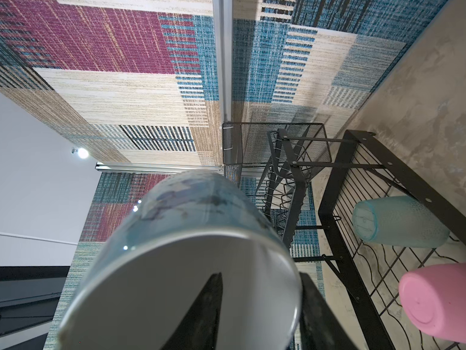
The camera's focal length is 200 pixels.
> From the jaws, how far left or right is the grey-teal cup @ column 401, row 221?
0.210 meters right
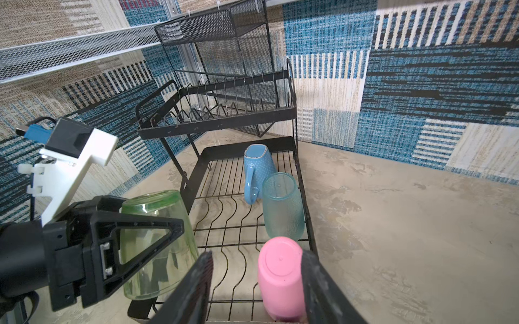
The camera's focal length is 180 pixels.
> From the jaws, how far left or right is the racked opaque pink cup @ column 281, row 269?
0.029 meters right
